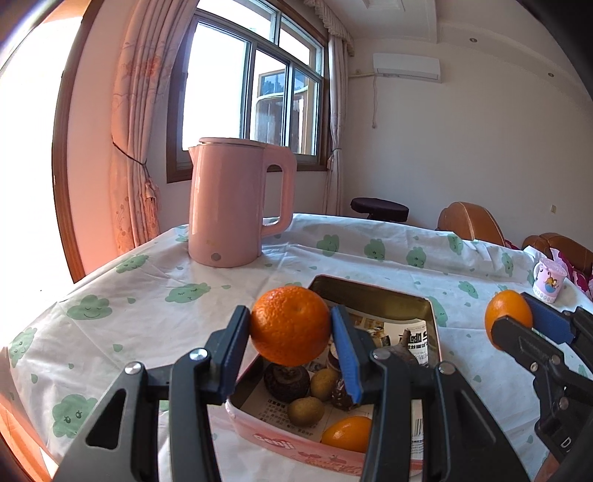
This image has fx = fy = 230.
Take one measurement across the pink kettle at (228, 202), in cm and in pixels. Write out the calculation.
Real size ≈ 18.4 cm
Endpoints: (189, 202), (294, 203)
Size in pixels = √((294 - 189)² + (203 - 202)²) = 105 px
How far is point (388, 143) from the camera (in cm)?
214.7
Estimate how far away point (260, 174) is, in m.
0.359
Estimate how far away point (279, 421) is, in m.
0.142
